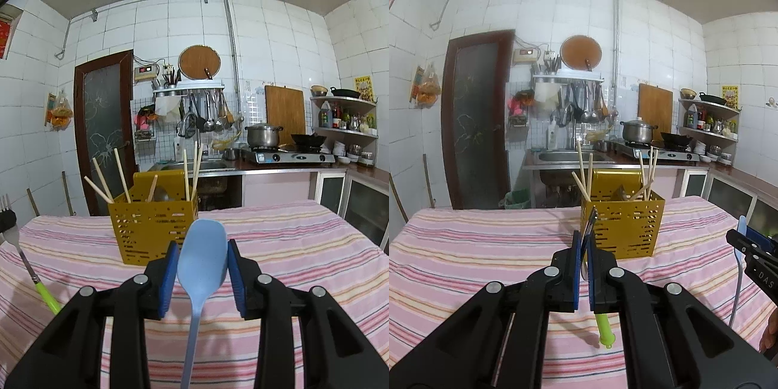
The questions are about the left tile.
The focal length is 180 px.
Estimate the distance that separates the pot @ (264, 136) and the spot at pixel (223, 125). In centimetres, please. 40.8 cm
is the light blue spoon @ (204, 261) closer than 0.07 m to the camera no
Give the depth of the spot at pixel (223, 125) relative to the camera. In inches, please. 56.9 in
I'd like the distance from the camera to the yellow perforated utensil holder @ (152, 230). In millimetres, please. 299 mm
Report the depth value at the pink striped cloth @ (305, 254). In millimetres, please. 295 mm
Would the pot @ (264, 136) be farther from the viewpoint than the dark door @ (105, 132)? no
